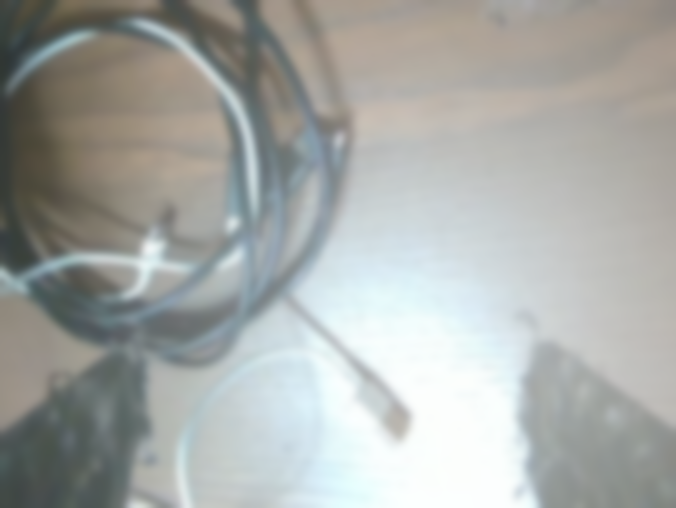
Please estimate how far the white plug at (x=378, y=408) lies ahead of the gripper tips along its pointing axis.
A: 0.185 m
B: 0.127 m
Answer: B
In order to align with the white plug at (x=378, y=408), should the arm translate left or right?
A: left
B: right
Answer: B
